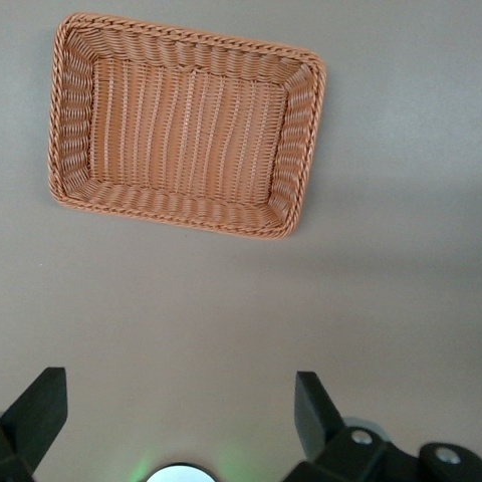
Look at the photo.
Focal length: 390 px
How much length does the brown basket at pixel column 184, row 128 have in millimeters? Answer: 343 millimetres
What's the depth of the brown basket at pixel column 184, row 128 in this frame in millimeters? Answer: 558 millimetres
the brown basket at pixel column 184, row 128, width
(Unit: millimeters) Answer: 242 millimetres
